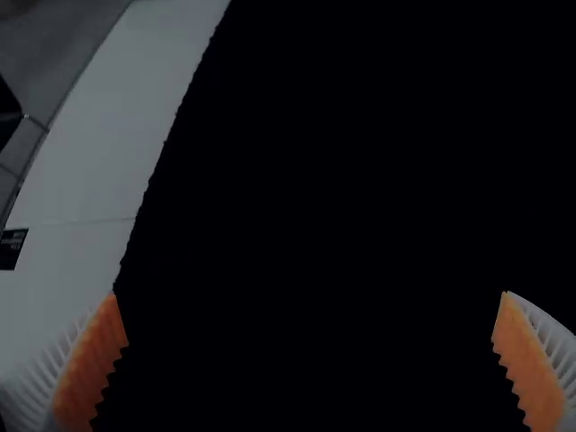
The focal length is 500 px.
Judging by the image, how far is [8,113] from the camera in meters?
1.128

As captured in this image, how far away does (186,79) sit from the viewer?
47.8 cm

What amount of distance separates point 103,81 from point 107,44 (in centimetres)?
10.9

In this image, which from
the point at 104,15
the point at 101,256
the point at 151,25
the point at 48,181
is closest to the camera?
the point at 101,256

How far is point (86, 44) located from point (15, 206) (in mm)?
2476

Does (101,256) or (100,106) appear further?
(100,106)

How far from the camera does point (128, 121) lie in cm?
46.4

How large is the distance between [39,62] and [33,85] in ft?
1.077

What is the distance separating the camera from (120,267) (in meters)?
0.354

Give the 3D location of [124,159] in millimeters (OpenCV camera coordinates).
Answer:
(-176, -60, 427)

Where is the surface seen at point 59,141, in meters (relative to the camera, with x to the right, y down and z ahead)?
(-0.287, -0.094, 0.484)

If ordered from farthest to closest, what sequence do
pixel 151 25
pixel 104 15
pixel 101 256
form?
pixel 104 15, pixel 151 25, pixel 101 256

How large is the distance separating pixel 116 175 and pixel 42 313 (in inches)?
5.74

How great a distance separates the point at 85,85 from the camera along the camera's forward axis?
54.3 cm

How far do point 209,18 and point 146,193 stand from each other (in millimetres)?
291

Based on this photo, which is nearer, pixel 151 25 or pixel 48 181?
pixel 48 181

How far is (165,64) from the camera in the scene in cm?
51.2

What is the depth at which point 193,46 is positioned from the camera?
52.0cm

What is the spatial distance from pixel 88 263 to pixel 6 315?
0.347ft

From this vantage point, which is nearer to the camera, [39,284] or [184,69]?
[39,284]

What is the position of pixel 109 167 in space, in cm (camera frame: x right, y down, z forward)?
(-19.2, -5.4, 42.7)

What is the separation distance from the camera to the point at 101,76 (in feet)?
1.781

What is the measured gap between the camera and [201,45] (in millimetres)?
517
